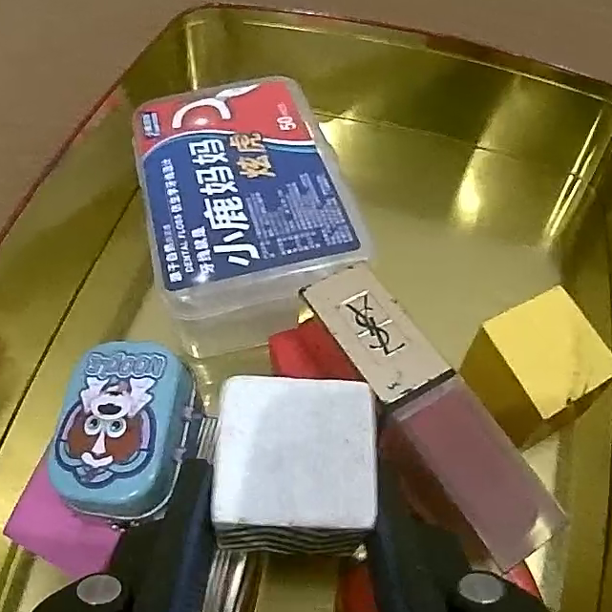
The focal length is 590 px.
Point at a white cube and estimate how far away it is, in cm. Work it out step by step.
Pixel: (293, 481)
Opposite edges: (215, 462), (375, 468)
Size in the image = √((375 - 215)² + (468 - 462)²) = 160 px
True size ≈ 2.9 cm
Distance from the camera = focal length × true size / size in the image = 590 × 2.9 / 160 = 10.7 cm
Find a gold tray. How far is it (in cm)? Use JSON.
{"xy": [500, 176], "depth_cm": 21.1}
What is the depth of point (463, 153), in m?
0.22
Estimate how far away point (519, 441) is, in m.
0.14
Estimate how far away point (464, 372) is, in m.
0.15
